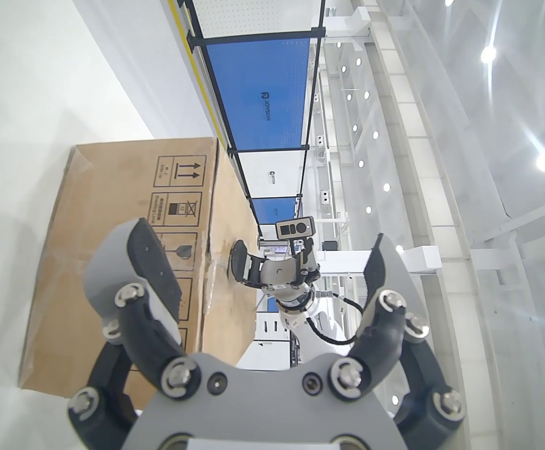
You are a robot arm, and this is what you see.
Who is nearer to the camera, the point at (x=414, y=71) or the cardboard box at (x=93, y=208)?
the cardboard box at (x=93, y=208)
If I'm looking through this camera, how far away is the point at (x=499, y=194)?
3.46 metres
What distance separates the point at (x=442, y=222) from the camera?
4.31 metres
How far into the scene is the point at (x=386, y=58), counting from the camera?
5.26 metres
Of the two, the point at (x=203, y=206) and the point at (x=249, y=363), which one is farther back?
the point at (x=249, y=363)
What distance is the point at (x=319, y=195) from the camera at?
6.62 metres
